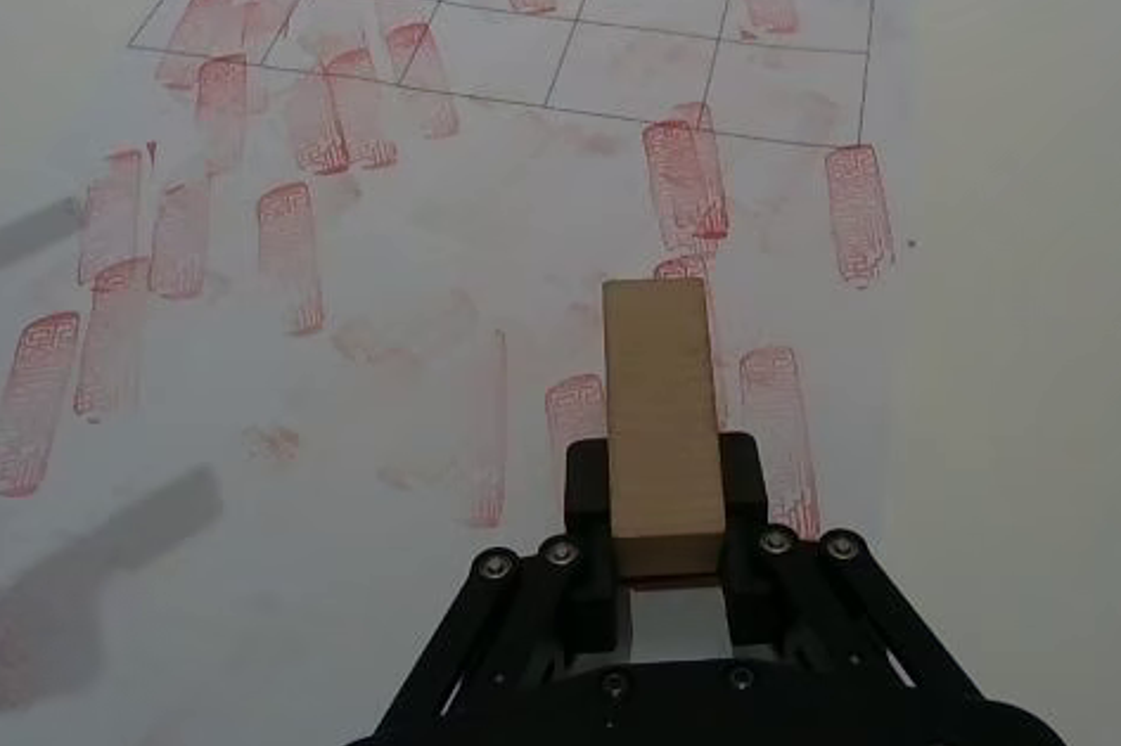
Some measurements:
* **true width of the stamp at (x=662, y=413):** 1.9 cm
